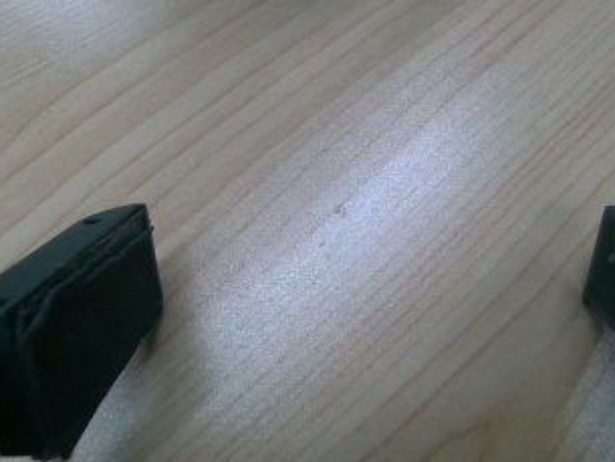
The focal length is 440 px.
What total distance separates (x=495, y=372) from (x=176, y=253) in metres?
0.075

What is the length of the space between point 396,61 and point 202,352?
91mm

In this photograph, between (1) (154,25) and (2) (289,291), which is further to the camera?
(1) (154,25)

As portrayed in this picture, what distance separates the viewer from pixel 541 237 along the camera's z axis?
0.099 m

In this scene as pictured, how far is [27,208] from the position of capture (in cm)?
11.0

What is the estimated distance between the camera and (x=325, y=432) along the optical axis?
0.087 m

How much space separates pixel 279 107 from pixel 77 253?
0.068 meters

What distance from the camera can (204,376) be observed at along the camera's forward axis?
0.093m

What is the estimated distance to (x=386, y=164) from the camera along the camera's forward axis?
0.358ft

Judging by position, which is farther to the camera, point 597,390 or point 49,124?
point 49,124

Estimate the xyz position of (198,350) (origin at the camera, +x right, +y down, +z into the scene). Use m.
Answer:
(-0.023, 0.025, 0.095)

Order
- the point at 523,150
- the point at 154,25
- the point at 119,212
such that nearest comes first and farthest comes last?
1. the point at 119,212
2. the point at 523,150
3. the point at 154,25

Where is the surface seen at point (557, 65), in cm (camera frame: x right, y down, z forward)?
(7.1, -4.7, 11.8)

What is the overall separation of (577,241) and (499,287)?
23 mm

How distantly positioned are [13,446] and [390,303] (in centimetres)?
6.8

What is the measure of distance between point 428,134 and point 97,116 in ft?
0.285

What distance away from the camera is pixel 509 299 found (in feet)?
0.310

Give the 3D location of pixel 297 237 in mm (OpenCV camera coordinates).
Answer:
(-2, 1, 103)

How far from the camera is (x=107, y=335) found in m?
0.070

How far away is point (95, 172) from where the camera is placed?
0.113m

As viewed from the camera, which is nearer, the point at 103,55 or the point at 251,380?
the point at 251,380

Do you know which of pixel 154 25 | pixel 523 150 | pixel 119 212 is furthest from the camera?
pixel 154 25

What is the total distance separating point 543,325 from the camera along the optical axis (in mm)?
92
